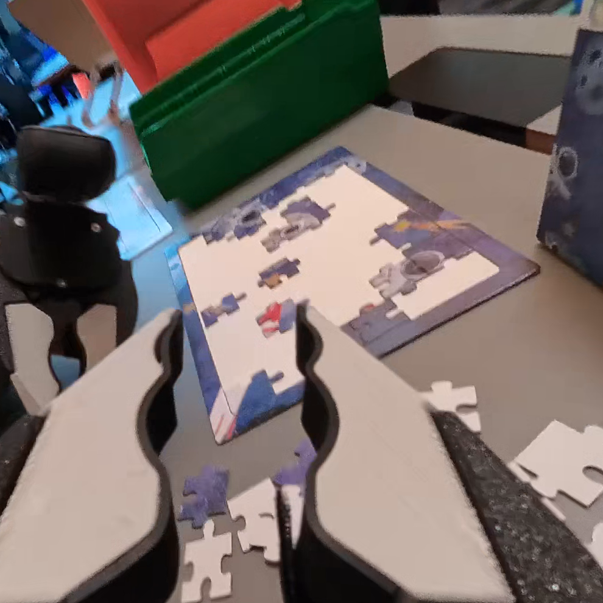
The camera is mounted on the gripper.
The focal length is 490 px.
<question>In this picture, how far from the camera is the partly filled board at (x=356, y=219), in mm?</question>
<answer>424</answer>
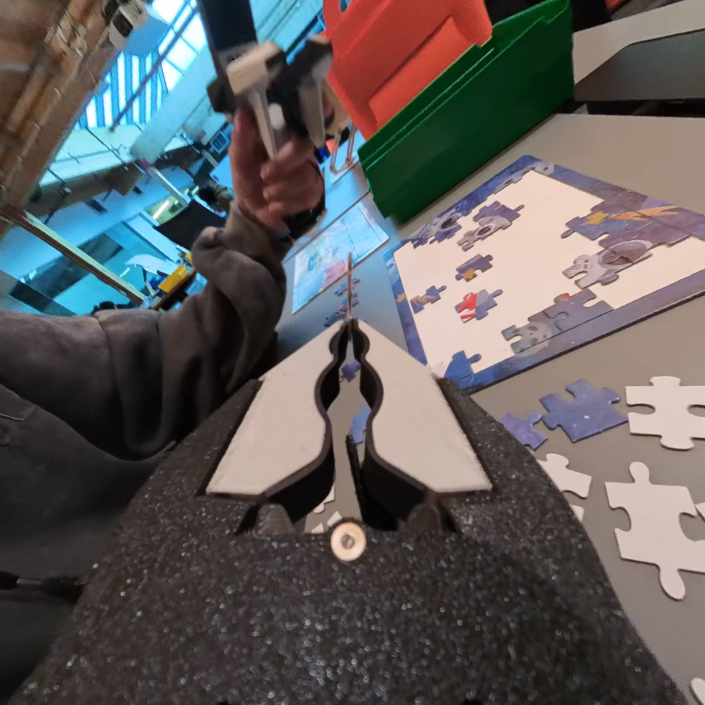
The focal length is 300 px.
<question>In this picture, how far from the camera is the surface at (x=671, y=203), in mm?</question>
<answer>210</answer>
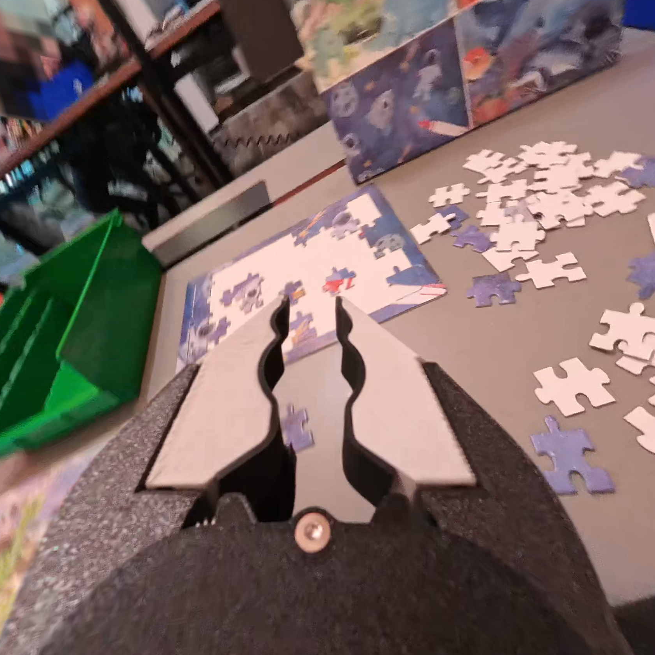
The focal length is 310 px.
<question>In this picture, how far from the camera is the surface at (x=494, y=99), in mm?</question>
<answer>365</answer>
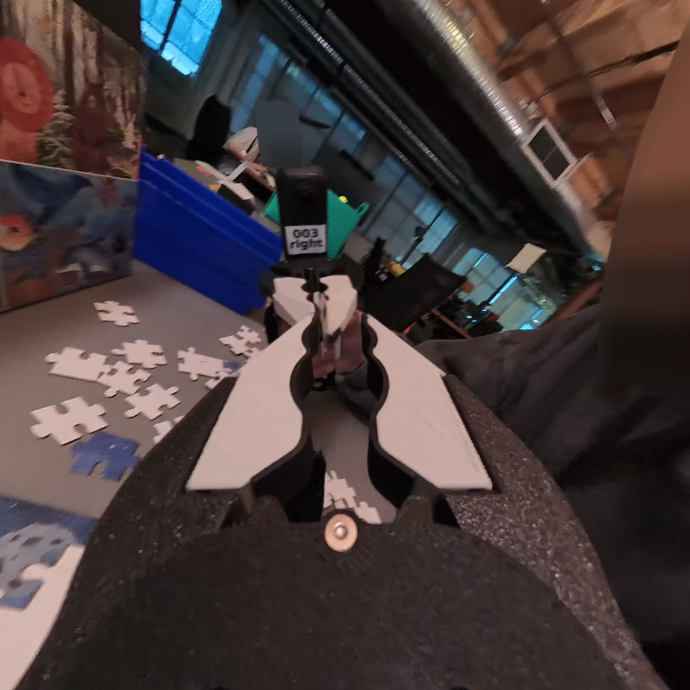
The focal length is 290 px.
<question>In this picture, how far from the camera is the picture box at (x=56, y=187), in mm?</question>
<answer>234</answer>
